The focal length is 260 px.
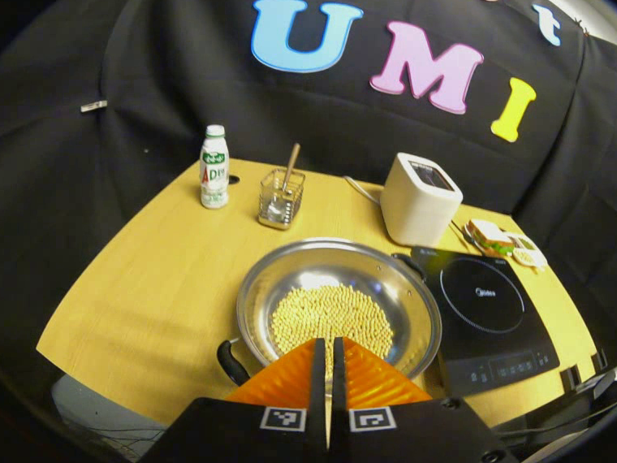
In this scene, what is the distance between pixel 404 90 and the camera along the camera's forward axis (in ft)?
2.25

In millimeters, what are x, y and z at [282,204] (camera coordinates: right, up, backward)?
(-52, 61, -522)

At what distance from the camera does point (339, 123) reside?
780mm

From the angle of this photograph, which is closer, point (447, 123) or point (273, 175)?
point (273, 175)

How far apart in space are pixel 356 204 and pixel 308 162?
0.938ft

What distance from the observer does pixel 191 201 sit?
568 mm

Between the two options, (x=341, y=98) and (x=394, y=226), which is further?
(x=341, y=98)

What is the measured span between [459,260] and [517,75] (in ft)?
2.81

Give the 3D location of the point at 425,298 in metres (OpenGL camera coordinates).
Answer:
(0.166, -0.112, -0.342)

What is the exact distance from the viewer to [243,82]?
681 mm

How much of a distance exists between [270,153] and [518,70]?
1019 millimetres

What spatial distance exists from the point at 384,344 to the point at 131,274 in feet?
1.35

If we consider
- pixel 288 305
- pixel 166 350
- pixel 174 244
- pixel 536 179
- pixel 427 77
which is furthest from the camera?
pixel 536 179

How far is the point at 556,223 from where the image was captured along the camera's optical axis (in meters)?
0.83

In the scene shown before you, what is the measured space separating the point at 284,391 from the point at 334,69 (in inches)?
33.47

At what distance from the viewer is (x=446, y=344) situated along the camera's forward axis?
12.06 inches

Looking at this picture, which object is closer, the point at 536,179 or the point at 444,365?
the point at 444,365

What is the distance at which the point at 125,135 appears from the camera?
0.70 metres

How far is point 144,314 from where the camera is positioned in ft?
1.01

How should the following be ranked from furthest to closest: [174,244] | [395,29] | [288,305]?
[395,29], [174,244], [288,305]

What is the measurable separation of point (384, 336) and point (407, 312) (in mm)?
55

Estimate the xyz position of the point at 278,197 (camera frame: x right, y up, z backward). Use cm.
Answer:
(-5.9, 7.4, -51.1)

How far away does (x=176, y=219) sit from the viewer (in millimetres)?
503
